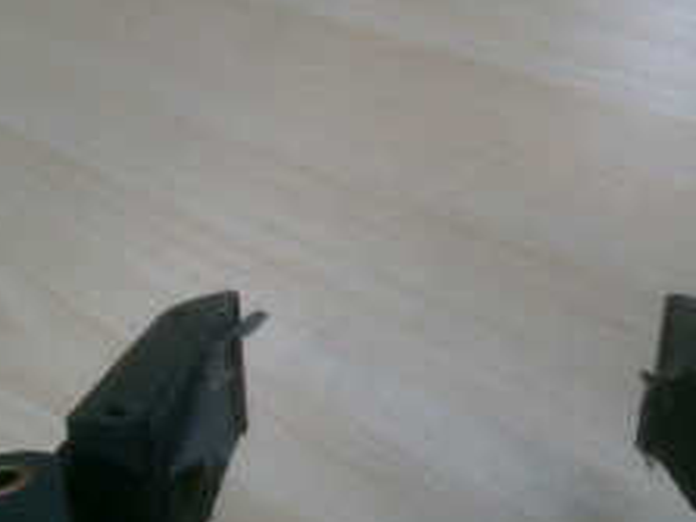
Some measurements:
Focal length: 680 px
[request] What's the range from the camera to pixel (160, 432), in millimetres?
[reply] I'd estimate 69 millimetres.
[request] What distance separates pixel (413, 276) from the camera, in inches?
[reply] Its depth is about 6.1 inches.
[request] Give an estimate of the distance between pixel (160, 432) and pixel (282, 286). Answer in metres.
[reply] Looks like 0.090 metres.
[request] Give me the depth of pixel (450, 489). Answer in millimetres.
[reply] The camera is 125 millimetres from pixel (450, 489).
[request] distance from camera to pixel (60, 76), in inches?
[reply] I'd estimate 8.5 inches.
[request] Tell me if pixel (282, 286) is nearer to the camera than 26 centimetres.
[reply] Yes
